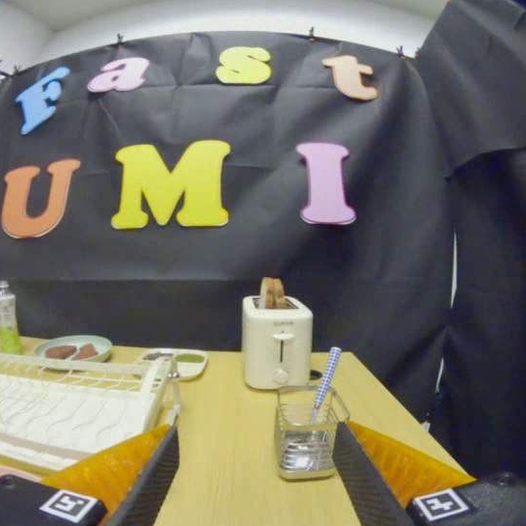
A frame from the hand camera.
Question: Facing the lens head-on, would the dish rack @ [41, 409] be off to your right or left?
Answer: Right.

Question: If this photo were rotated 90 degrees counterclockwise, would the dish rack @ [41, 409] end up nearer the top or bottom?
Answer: Bottom.

